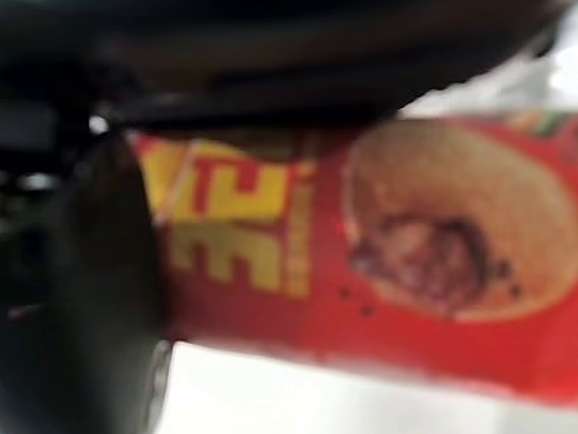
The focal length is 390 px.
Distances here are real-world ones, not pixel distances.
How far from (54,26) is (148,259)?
0.131 ft

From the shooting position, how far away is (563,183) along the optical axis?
70mm

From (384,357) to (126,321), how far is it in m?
0.05

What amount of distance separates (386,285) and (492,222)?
0.071ft

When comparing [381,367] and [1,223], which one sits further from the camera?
[381,367]

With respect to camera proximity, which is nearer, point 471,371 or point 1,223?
point 1,223

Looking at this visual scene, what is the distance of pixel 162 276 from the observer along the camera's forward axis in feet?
0.25

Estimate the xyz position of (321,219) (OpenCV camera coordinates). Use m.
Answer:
(0.006, 0.000, 0.070)

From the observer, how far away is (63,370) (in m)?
0.06

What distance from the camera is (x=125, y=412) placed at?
2.82 inches

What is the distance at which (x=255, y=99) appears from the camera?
60 mm

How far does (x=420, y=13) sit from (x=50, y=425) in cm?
8.6

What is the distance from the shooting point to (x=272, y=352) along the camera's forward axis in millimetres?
77

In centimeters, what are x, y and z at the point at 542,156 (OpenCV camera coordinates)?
(4.5, -1.1, 7.1)

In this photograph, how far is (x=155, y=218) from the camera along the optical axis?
7.4 cm

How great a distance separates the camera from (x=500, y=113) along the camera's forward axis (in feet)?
0.25

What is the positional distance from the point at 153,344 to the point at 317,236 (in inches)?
1.60

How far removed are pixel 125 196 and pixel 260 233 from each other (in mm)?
25

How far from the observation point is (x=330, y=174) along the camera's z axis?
0.07 metres

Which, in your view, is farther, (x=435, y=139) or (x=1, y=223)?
(x=435, y=139)

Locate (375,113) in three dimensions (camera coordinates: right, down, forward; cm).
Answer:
(1.5, -1.9, 7.1)
